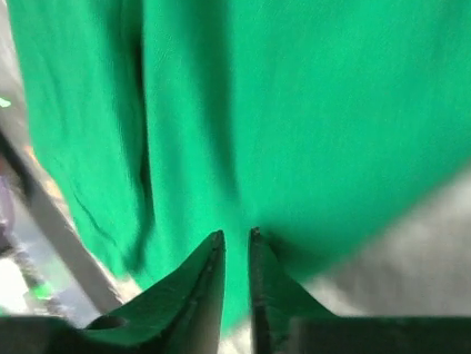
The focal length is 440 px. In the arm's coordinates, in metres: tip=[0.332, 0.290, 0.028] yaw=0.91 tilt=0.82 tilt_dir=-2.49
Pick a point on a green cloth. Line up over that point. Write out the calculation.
Green cloth: pixel (290, 79)
Where the gripper would land: (253, 230)
Error right in the picture ≈ 0.010 m
Error up in the picture ≈ 0.059 m
Picture right, in the arm's axes = (cos(yaw), sin(yaw)) = (cos(0.91), sin(0.91)) = (0.614, 0.790)
Picture up, in the arm's axes = (-sin(yaw), cos(yaw)) = (-0.790, 0.614)
Move = error right × picture right + error up × picture up = 0.010 × (0.614, 0.790) + 0.059 × (-0.790, 0.614) = (-0.040, 0.044) m
New position = tip + move = (0.332, 0.290) + (-0.040, 0.044) = (0.292, 0.334) m
Length of the move = √((-0.040)² + 0.044²) = 0.059 m
Lined up before the move (within 0.02 m)? 0.059 ≥ 0.02, so no
